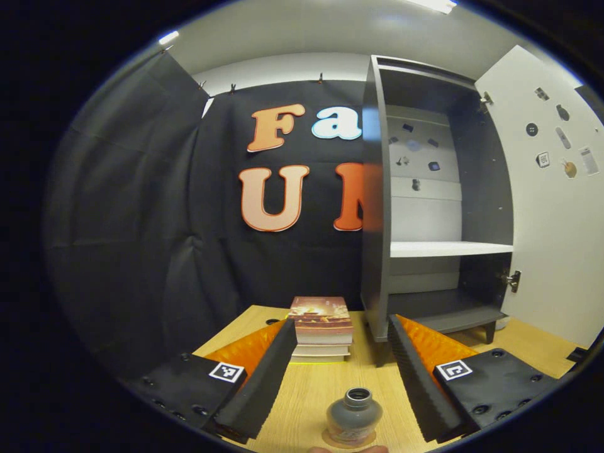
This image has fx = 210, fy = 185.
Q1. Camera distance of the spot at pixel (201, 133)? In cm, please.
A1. 84.5 cm.

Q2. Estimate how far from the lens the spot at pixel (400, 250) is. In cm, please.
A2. 32.8 cm.

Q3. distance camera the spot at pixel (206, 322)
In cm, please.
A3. 75.8 cm.

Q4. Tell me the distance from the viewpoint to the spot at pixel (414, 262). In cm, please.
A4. 54.6 cm.

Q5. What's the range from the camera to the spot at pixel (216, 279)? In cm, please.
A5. 83.3 cm.

